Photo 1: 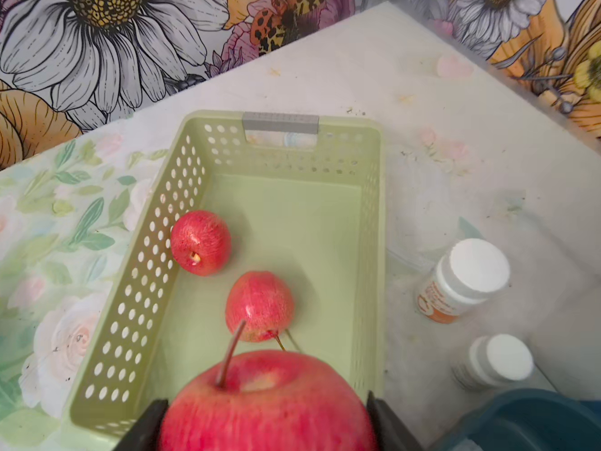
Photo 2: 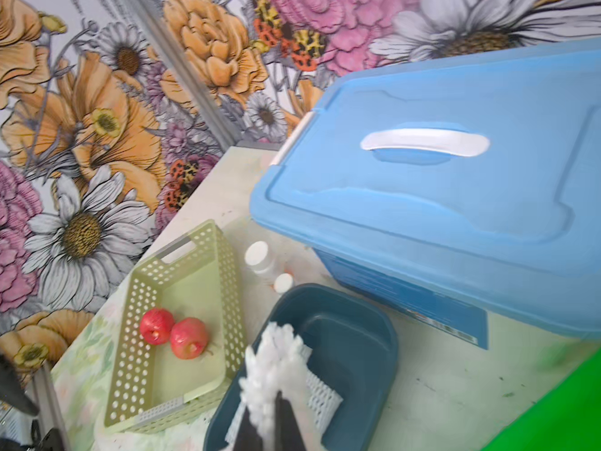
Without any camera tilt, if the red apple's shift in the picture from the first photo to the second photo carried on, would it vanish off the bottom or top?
bottom
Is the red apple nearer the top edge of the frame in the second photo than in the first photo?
no
